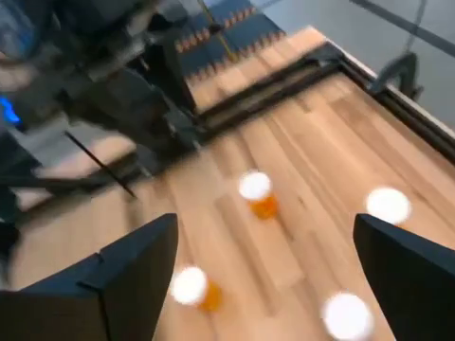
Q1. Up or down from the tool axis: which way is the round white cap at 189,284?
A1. In the tool frame, the vertical direction toward the round white cap at 189,284 is down.

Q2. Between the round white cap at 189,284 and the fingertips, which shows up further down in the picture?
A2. In the picture, the round white cap at 189,284 appears further down.

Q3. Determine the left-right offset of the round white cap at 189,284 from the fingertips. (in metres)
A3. 0.073 m left to line up with the round white cap at 189,284.

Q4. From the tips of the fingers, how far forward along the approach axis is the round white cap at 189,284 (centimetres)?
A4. 20.3 cm.

